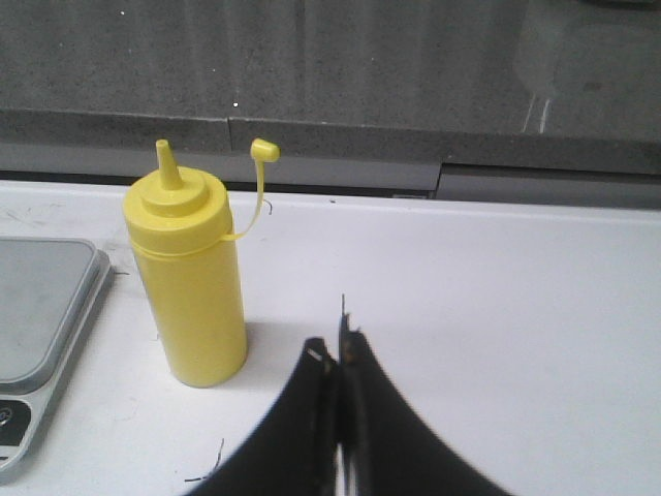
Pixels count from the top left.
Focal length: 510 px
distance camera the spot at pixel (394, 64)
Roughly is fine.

About 24in from the camera.

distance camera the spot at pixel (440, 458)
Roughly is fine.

About 3in from the camera.

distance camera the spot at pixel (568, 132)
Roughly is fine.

About 20in from the camera.

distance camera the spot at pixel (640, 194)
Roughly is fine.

About 22in from the camera.

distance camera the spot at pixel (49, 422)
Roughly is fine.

About 14in from the camera.

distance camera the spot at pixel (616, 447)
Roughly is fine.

About 14in from the camera.

